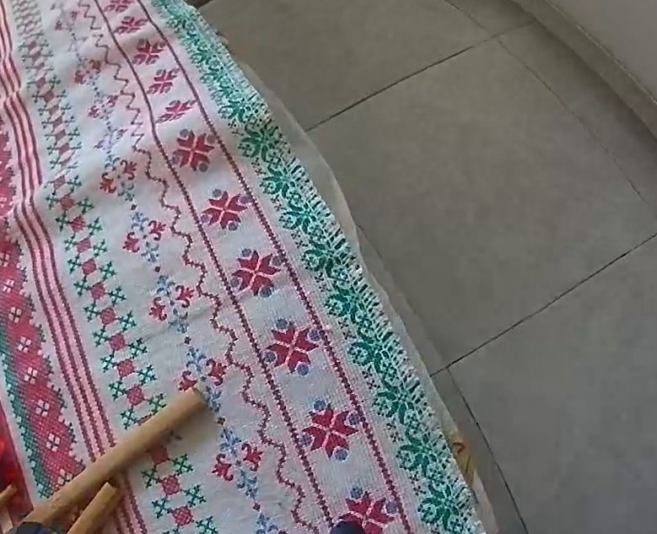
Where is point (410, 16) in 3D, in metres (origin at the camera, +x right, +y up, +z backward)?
(0.125, 0.335, -0.630)

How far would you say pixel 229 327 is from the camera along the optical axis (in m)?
0.168

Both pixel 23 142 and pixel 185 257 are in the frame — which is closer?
pixel 185 257

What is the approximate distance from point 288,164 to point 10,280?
0.416 ft

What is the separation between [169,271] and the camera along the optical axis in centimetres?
18.0

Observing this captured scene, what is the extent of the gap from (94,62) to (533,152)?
452 mm

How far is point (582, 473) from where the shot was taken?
0.414 metres

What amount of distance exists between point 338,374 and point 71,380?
0.100 m

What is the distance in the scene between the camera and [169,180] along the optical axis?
0.192 m

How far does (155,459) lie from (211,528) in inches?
1.22

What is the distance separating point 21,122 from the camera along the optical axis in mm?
236

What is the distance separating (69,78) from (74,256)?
0.113m

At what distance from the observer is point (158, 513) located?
15.1 centimetres

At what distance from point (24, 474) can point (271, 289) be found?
12.1cm

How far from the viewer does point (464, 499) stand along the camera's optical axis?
0.141 metres

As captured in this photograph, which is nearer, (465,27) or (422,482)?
(422,482)

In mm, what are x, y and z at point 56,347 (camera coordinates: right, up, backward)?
(-105, -28, -179)

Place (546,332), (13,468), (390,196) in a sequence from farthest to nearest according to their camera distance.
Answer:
1. (390,196)
2. (546,332)
3. (13,468)

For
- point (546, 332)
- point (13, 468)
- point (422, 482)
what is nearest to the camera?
point (422, 482)

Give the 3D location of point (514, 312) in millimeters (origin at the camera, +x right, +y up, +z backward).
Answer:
(180, -34, -478)

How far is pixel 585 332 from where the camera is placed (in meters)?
0.459

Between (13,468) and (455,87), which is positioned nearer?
(13,468)

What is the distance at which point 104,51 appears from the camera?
234mm
